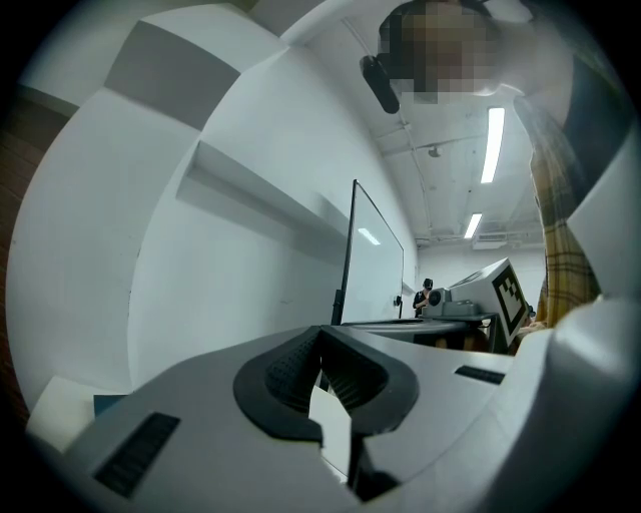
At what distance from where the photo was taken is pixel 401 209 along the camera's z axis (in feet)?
7.933

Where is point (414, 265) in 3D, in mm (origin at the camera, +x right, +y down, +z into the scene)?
(2283, 275, 3315)

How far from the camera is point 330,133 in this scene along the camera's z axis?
0.861 meters

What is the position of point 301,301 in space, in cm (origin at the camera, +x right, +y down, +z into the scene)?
(-9.8, 26.3, 81.2)

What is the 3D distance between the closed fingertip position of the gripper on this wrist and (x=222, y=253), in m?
0.558

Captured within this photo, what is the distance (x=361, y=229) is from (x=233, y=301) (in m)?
0.664

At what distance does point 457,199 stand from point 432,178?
2.800 ft

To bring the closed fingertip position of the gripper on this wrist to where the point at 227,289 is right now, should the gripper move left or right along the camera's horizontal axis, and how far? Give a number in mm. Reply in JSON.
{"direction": "left", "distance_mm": 363}

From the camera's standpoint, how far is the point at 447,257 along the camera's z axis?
3488 mm

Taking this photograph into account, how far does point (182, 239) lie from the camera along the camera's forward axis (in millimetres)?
409

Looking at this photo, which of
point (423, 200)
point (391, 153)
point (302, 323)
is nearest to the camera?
point (302, 323)

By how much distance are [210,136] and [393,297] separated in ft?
4.687

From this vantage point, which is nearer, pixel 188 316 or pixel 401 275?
pixel 188 316

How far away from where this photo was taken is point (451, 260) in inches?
133.90

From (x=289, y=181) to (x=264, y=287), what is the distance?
0.470 meters

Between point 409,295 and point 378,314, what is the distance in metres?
2.904

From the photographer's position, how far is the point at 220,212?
513 mm

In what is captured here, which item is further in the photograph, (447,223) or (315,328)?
(447,223)

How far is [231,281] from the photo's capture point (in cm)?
54.1

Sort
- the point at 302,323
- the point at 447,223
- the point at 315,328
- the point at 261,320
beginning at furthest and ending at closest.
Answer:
the point at 447,223, the point at 302,323, the point at 261,320, the point at 315,328

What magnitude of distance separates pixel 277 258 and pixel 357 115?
180.5 centimetres

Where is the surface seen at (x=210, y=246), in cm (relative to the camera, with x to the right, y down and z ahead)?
(-39.8, -2.4, 48.5)

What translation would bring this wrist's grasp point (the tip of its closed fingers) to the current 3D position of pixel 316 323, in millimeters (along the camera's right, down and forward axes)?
(-25, 381, 785)

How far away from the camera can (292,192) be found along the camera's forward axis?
59.9 centimetres

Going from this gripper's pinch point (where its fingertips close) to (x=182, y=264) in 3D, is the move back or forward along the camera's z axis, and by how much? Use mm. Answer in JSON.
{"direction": "forward", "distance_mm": 297}

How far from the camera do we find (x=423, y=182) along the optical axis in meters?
2.086

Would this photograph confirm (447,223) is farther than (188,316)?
Yes
